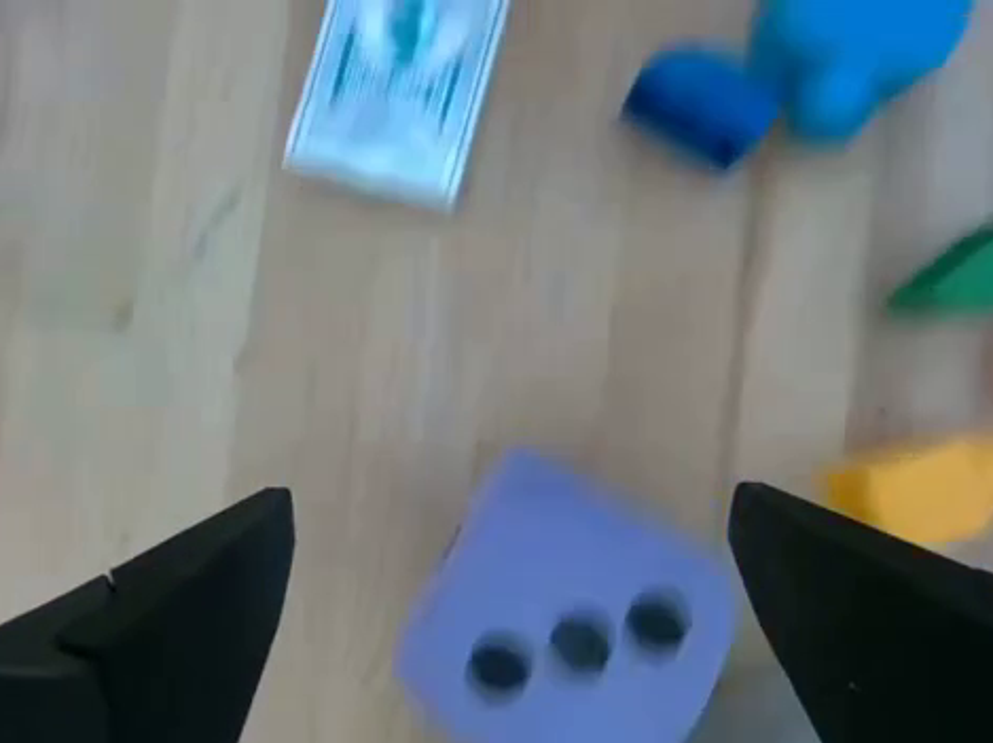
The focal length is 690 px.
Would a rightward sideways sweep of the gripper, in the camera's view, be the direction that could clip the yellow block at pixel (930, 494)?
Yes

The arm must reach the yellow block at pixel (930, 494), starting from the purple dotted die at pixel (568, 636); which direction across the image is that, right or left?
Right

If the photo were rotated 90 degrees clockwise, which would be further left: the purple dotted die at pixel (568, 636) or the yellow block at pixel (930, 494)?
The purple dotted die

